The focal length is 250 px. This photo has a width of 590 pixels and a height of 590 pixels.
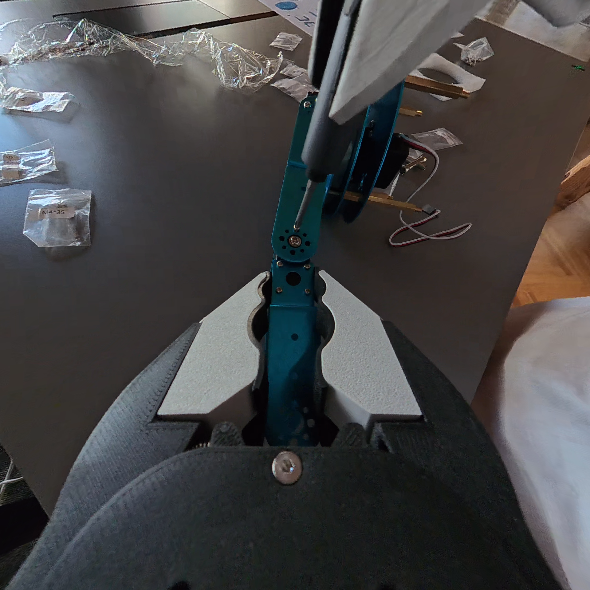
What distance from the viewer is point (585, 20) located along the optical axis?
4.611 metres

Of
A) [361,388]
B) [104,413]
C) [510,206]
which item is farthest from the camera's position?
[510,206]

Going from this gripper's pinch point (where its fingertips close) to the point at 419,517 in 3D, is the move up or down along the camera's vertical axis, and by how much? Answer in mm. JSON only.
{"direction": "down", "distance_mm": 53}

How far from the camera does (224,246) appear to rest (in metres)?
0.208

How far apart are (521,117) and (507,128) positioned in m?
0.065

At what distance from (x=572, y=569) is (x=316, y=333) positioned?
15.6 centimetres

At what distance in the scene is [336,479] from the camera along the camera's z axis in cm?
4.8

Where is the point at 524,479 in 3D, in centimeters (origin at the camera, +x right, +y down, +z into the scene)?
(13.0, 10.5, 14.1)

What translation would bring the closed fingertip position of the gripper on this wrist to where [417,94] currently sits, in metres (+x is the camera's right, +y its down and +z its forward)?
(0.202, -0.314, 0.254)

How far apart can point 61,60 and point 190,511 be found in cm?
49.2

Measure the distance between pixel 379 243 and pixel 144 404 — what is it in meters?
0.222

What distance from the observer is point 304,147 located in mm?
92

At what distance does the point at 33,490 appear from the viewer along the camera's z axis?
0.122 m

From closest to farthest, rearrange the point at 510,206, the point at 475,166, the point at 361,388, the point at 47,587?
1. the point at 47,587
2. the point at 361,388
3. the point at 510,206
4. the point at 475,166

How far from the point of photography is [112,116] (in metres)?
0.267

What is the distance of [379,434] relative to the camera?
6.1 cm

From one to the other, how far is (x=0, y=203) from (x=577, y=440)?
16.41 inches

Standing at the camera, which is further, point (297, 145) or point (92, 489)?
point (297, 145)

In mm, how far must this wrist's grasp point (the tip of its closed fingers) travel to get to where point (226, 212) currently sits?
114

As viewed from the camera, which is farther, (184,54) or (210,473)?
(184,54)

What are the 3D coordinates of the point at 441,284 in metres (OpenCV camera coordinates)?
(0.131, -0.010, 0.222)

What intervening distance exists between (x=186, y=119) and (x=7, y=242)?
8.28 inches

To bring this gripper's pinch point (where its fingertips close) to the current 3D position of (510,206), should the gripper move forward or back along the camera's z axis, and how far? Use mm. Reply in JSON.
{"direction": "forward", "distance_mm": 140}

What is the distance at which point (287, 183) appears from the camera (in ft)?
0.480

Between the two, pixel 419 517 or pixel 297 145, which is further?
pixel 297 145

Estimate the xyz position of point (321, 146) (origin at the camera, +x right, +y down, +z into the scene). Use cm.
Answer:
(0.9, -5.1, 8.5)

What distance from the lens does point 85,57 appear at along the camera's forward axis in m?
0.314
